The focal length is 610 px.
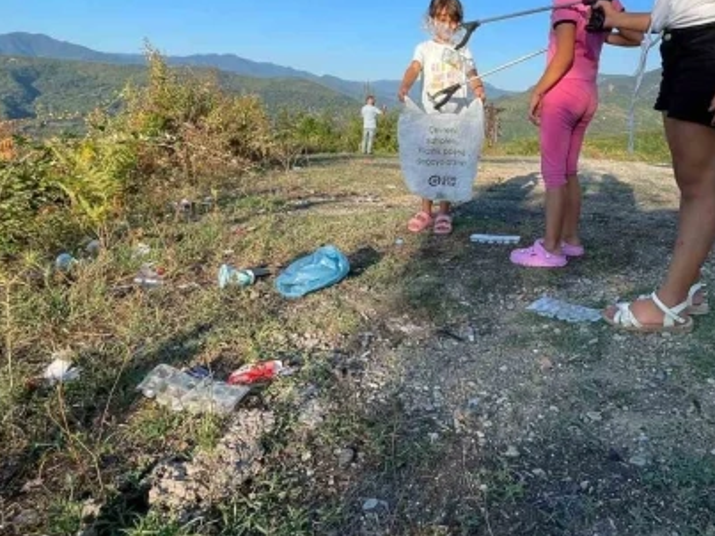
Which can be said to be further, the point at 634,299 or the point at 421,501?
the point at 634,299

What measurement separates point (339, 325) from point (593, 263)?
58.0 inches

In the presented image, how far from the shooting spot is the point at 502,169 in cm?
684

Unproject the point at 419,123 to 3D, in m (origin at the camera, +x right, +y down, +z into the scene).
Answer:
(0.38, -0.88, 3.62)

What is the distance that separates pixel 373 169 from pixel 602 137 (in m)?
12.3

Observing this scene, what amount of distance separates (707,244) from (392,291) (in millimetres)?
1363

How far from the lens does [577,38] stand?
2680 mm

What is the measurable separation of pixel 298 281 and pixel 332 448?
4.05 feet

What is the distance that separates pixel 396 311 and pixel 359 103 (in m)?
14.1

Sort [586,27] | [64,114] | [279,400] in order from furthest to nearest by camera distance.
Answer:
[64,114]
[586,27]
[279,400]

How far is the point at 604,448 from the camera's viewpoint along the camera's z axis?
5.47ft

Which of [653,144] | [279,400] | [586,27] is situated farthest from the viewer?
[653,144]

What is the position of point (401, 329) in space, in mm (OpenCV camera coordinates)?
(188, 237, 2473)

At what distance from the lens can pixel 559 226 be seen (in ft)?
10.2

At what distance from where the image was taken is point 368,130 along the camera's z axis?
13425 mm

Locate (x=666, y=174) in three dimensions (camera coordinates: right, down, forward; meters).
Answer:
(3.55, -1.07, 6.50)

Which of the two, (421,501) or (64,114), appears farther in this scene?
(64,114)

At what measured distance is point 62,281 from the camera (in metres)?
3.01

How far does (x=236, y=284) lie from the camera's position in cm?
298

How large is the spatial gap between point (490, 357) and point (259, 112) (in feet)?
19.3

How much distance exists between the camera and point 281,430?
185cm

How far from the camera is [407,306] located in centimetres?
268

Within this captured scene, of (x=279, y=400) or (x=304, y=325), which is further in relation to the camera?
(x=304, y=325)
